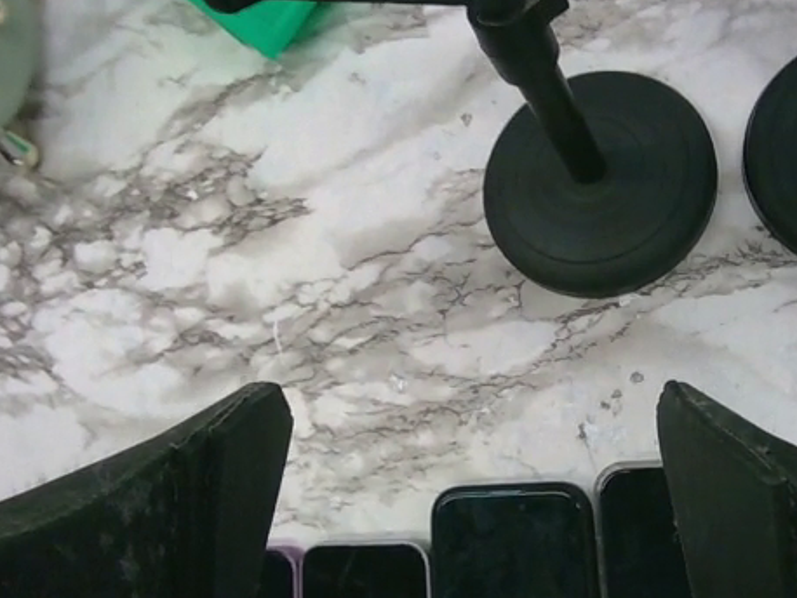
If I flick the stand at (601,181) sideways toward whichever left-or-right border of the image is closest, does it go left or right?
=> Right.
Right or left: which direction should I push the stand at (601,181) to widen its gap from the photo's centre line?
=> Right.
